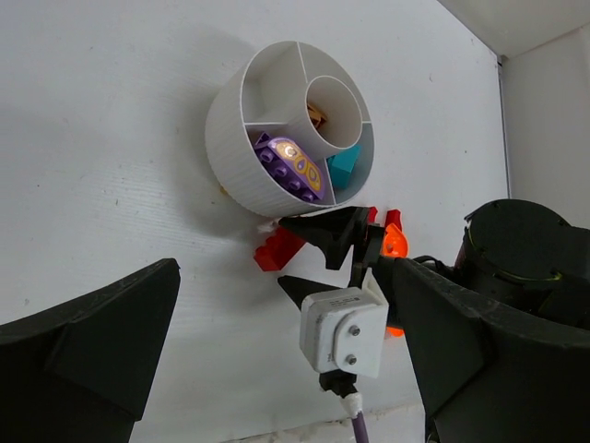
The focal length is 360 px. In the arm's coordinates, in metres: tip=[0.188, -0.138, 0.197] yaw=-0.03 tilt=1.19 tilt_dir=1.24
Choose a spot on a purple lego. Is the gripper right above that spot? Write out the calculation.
Purple lego: pixel (279, 154)
Where the gripper would land: (155, 284)
Gap right in the image ≈ 0.051 m
Gap up in the image ≈ 0.090 m
Image right, in the arm's axes = (cos(yaw), sin(yaw)) = (cos(-0.03), sin(-0.03)) = (1.000, -0.030)
Image up, in the arm's axes = (-sin(yaw), cos(yaw)) = (0.030, 1.000)
Move = gap right × image right + gap up × image up = 0.051 × (1.000, -0.030) + 0.090 × (0.030, 1.000) = (0.054, 0.088) m
New position = tip + move = (0.188, -0.138) + (0.054, 0.088) = (0.242, -0.050) m
Distance to move = √(0.054² + 0.088²) = 0.103 m
Lined up (within 0.02 m)? 0.103 ≥ 0.02, so no
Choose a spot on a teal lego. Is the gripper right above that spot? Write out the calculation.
Teal lego: pixel (341, 165)
Where the gripper would land: (155, 284)
Gap right in the image ≈ 0.134 m
Gap up in the image ≈ 0.105 m
Image right, in the arm's axes = (cos(yaw), sin(yaw)) = (cos(-0.03), sin(-0.03)) = (1.000, -0.030)
Image up, in the arm's axes = (-sin(yaw), cos(yaw)) = (0.030, 1.000)
Move = gap right × image right + gap up × image up = 0.134 × (1.000, -0.030) + 0.105 × (0.030, 1.000) = (0.137, 0.101) m
New position = tip + move = (0.188, -0.138) + (0.137, 0.101) = (0.325, -0.037) m
Distance to move = √(0.137² + 0.101²) = 0.170 m
Lined up (within 0.02 m)? 0.170 ≥ 0.02, so no
